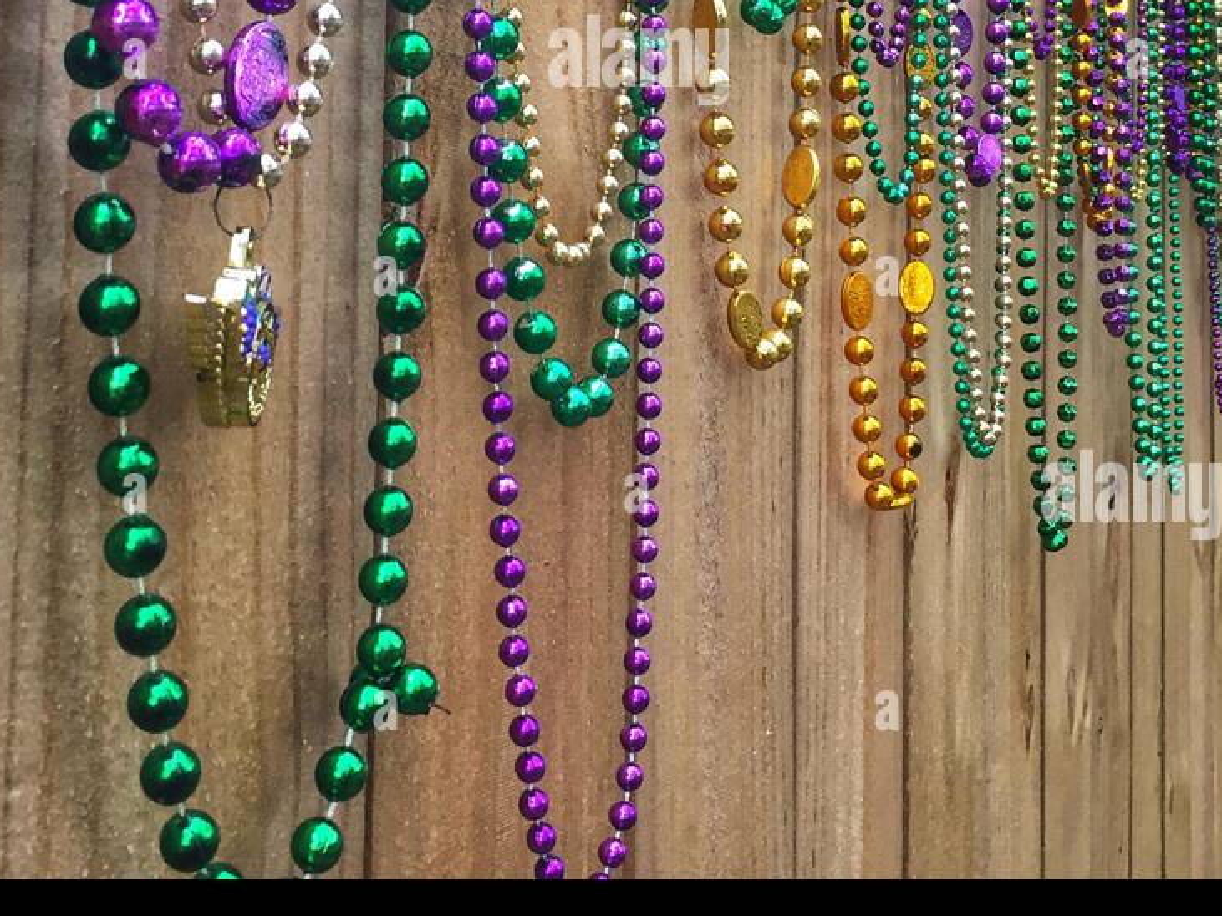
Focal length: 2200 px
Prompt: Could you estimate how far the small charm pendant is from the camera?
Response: The depth of the small charm pendant is 472 millimeters.

